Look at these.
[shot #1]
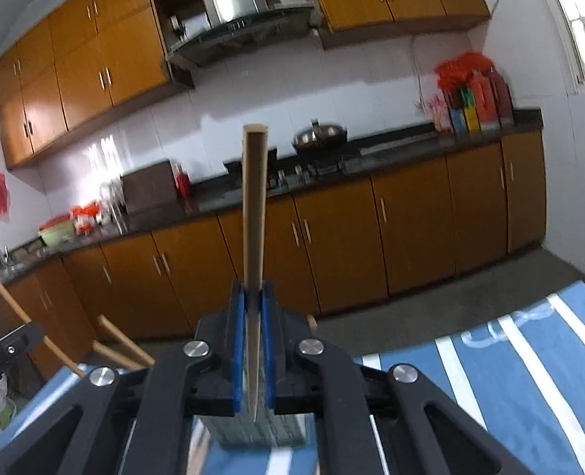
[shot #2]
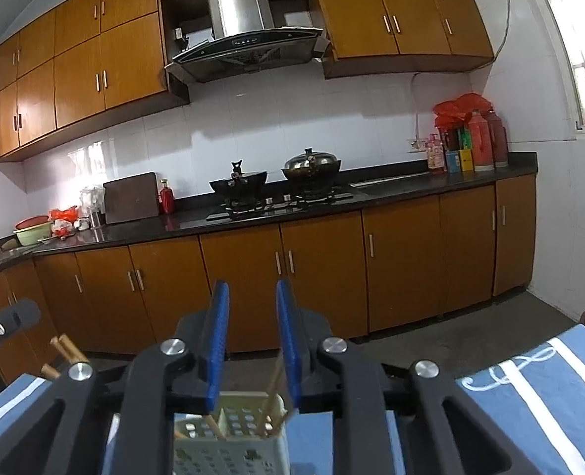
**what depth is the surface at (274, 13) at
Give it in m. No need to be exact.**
In camera coordinates, the surface at (274, 13) has a depth of 1.6 meters.

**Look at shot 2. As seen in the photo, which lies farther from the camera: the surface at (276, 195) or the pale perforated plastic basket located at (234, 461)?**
Of the pair the surface at (276, 195) and the pale perforated plastic basket located at (234, 461), the one farther out is the surface at (276, 195).

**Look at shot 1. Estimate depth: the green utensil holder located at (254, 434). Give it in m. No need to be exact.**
The green utensil holder located at (254, 434) lies at roughly 0.3 meters from the camera.

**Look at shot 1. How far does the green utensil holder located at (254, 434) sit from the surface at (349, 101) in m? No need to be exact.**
Going straight from the surface at (349, 101) to the green utensil holder located at (254, 434) covers 1.9 meters.

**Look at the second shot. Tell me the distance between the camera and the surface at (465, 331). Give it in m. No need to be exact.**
The camera sees the surface at (465, 331) at a depth of 1.4 meters.

